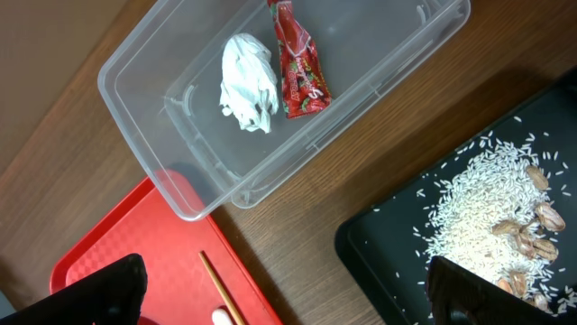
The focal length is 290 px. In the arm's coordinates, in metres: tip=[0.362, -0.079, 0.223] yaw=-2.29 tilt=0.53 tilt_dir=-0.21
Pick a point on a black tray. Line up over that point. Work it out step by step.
Black tray: pixel (379, 244)
Spot straight below the gripper: (346, 200)
Error right in the picture ~ 0.034 m
Error up in the picture ~ -0.045 m
Picture right, in the arm's axes = (cos(yaw), sin(yaw)) = (cos(-2.29), sin(-2.29)) = (-0.659, -0.752)
Picture up, in the arm's axes = (-sin(yaw), cos(yaw)) = (0.752, -0.659)
Move = error right * picture right + error up * picture up = 0.034 * (-0.659, -0.752) + (-0.045) * (0.752, -0.659) = (-0.056, 0.004) m
Goal = tip + move = (0.362, -0.079) + (-0.056, 0.004) = (0.306, -0.075) m
Length of the move = sqrt((-0.056)**2 + 0.004**2) = 0.056 m
Already lined up (within 0.02 m)? 0.056 >= 0.02, so no
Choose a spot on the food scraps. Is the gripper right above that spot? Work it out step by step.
Food scraps: pixel (488, 203)
Spot straight below the gripper: (346, 200)
Error right in the picture ~ 0.133 m
Error up in the picture ~ 0.001 m
Picture right, in the arm's axes = (cos(yaw), sin(yaw)) = (cos(-2.29), sin(-2.29)) = (-0.659, -0.752)
Picture up, in the arm's axes = (-sin(yaw), cos(yaw)) = (0.752, -0.659)
Move = error right * picture right + error up * picture up = 0.133 * (-0.659, -0.752) + 0.001 * (0.752, -0.659) = (-0.087, -0.101) m
Goal = tip + move = (0.362, -0.079) + (-0.087, -0.101) = (0.275, -0.180) m
Length of the move = sqrt((-0.087)**2 + (-0.101)**2) = 0.133 m
Lined up (within 0.02 m)? 0.133 >= 0.02, so no
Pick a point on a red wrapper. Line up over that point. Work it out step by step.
Red wrapper: pixel (297, 59)
Spot straight below the gripper: (346, 200)
Error right in the picture ~ -0.049 m
Error up in the picture ~ 0.151 m
Picture right, in the arm's axes = (cos(yaw), sin(yaw)) = (cos(-2.29), sin(-2.29)) = (-0.659, -0.752)
Picture up, in the arm's axes = (-sin(yaw), cos(yaw)) = (0.752, -0.659)
Move = error right * picture right + error up * picture up = -0.049 * (-0.659, -0.752) + 0.151 * (0.752, -0.659) = (0.146, -0.063) m
Goal = tip + move = (0.362, -0.079) + (0.146, -0.063) = (0.508, -0.142) m
Length of the move = sqrt(0.146**2 + (-0.063)**2) = 0.159 m
Already lined up (within 0.02 m)? 0.159 >= 0.02, so no
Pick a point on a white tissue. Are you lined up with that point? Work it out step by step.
White tissue: pixel (248, 81)
Spot straight below the gripper: (346, 200)
Error right in the picture ~ -0.101 m
Error up in the picture ~ 0.128 m
Picture right, in the arm's axes = (cos(yaw), sin(yaw)) = (cos(-2.29), sin(-2.29)) = (-0.659, -0.752)
Picture up, in the arm's axes = (-sin(yaw), cos(yaw)) = (0.752, -0.659)
Move = error right * picture right + error up * picture up = -0.101 * (-0.659, -0.752) + 0.128 * (0.752, -0.659) = (0.163, -0.008) m
Goal = tip + move = (0.362, -0.079) + (0.163, -0.008) = (0.525, -0.087) m
Length of the move = sqrt(0.163**2 + (-0.008)**2) = 0.163 m
Lined up (within 0.02 m)? 0.163 >= 0.02, so no
